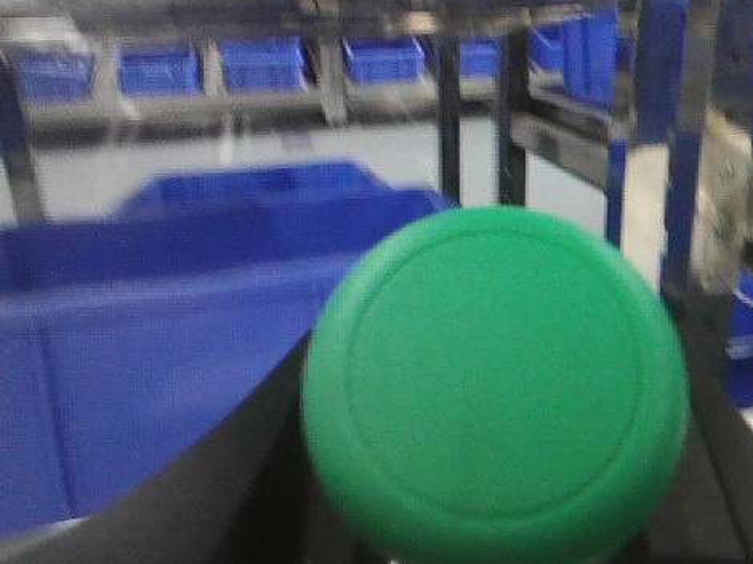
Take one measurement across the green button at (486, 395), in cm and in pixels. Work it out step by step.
True size ≈ 3.6 cm
Edge pixels: (303, 395), (686, 395)
Size in the image = 686 - 303 = 383 px
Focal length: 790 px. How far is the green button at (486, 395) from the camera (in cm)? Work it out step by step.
Distance from the camera = focal length × true size / size in the image = 790 × 3.6 / 383 = 7.4 cm
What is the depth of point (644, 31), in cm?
59.5
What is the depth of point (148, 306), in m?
0.562
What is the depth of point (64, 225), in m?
0.847
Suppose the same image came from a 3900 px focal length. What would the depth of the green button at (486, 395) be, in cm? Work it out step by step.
Distance from the camera = focal length × true size / size in the image = 3900 × 3.6 / 383 = 36.7 cm
